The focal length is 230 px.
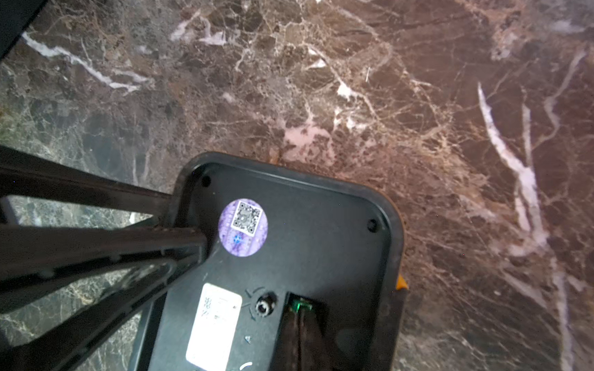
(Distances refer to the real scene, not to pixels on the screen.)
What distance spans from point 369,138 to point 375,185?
0.03 metres

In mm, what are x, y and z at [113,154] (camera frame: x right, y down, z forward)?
(-130, -20, 164)

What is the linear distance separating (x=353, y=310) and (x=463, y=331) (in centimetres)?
6.6

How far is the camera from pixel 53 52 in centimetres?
18.7

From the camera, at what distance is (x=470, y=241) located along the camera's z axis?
0.12m

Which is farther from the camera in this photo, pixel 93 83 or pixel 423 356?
pixel 93 83

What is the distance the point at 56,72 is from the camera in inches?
7.25

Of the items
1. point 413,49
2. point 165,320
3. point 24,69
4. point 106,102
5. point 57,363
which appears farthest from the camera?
point 24,69

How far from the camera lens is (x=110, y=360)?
0.482 ft

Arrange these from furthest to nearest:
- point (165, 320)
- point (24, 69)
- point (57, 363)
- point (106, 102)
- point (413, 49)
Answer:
point (24, 69)
point (106, 102)
point (413, 49)
point (165, 320)
point (57, 363)

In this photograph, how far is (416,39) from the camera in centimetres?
13.1

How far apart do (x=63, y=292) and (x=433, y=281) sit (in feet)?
0.78

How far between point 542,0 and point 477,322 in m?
0.15

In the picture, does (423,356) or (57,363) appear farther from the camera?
(423,356)

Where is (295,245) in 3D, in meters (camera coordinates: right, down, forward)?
(0.000, 0.023, 0.095)

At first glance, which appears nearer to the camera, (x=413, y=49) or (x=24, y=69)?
(x=413, y=49)

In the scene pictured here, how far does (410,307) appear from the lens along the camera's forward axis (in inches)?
4.59

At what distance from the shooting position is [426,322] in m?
0.12

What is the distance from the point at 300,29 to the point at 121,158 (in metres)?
0.15

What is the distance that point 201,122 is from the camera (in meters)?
0.15

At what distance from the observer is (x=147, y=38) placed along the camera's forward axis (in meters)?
0.17

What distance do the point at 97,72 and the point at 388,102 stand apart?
210 mm

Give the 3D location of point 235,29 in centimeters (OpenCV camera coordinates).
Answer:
(-4.0, -9.7, 15.5)
